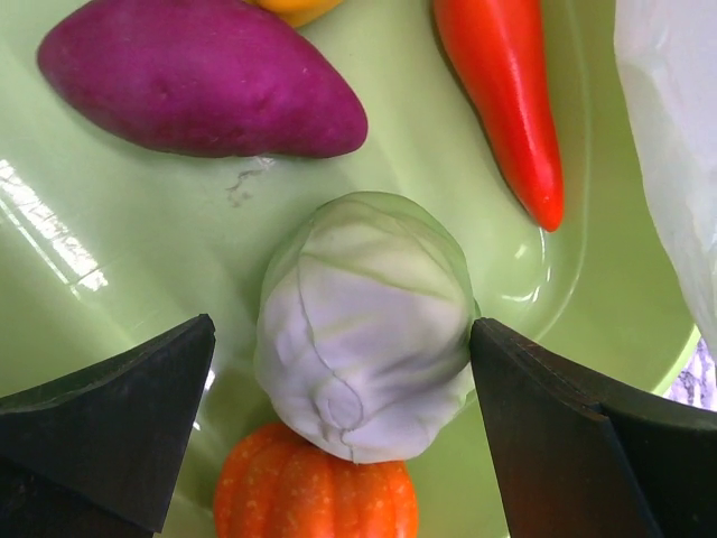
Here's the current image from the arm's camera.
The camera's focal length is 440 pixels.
Query: Which direction, right or left as seen by the camera, moves the red pepper at column 491, row 38 horizontally farther from the cabbage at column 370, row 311?
Result: right
Query: To approach the red pepper at column 491, row 38, should a gripper at the image's centre head right or left in the picture?
Result: right
Query: From the camera's angle, does the cabbage head right if it's pushed at the purple sweet potato?
Result: no
Query: If you push the purple sweet potato sideways from its right side, as seen from the camera, does it move away from the gripper or toward the gripper?
Result: away from the gripper
Query: Suppose the green tray at column 128, row 240 and a cup placed at the exact middle of the image trade positions. Which way does the cup travel, left or right?
Result: left
